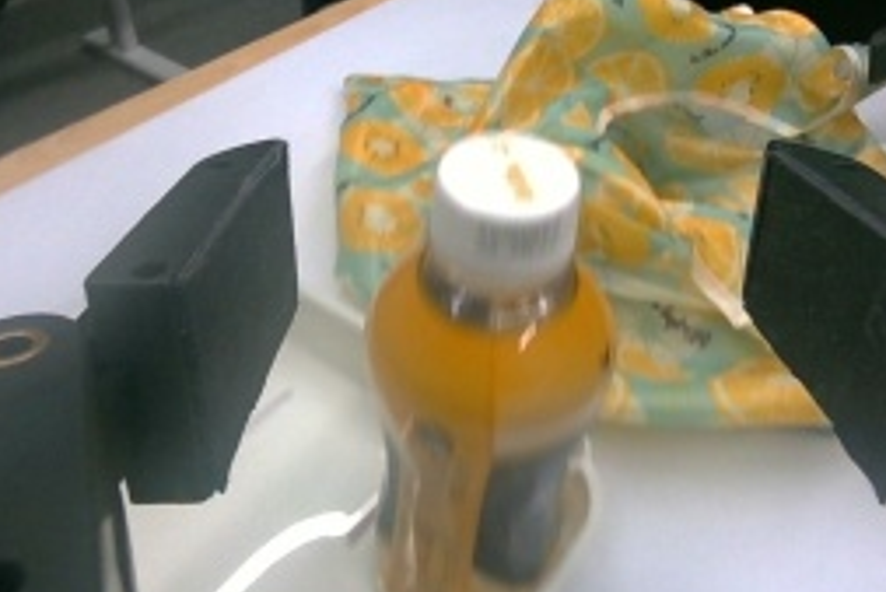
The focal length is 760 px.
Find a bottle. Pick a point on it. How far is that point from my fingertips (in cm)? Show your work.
Where the fingertips would meet: pixel (510, 184), depth ≈ 10.8 cm
Bottle: pixel (492, 376), depth ≈ 15.9 cm
Forward = object depth - fingertip depth = 15.9 - 10.8 = 5.1 cm
Right of the fingertips ≈ -0.2 cm
Down from the fingertips ≈ 3.8 cm
Straight-line distance = √(forward² + right² + down²) = √(5.1² + (-0.2)² + 3.8²) = 6.4 cm
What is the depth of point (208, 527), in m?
0.271
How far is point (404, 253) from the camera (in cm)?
34.6
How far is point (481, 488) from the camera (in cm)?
17.6
